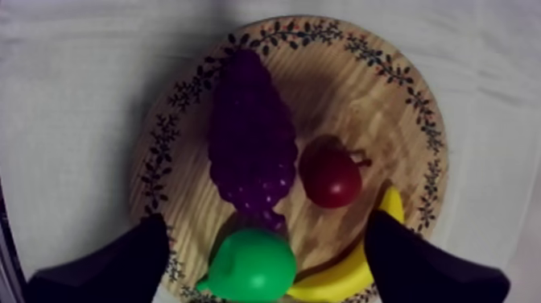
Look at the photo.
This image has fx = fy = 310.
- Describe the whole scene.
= A round wooden board with a dark leafy pattern around its rim lies on a pale cloth. On it are a bunch of purple grapes, a small red fruit, a green pear-shaped fruit and a yellow banana, all looking like toy fruit. Two dark gripper fingers reach in from the bottom of the view.
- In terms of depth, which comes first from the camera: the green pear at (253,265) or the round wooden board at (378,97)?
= green pear
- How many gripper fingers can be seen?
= Two fingers.
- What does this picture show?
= It shows a robot gripper above a round wooden board holding several colorful fruits that look like toys.
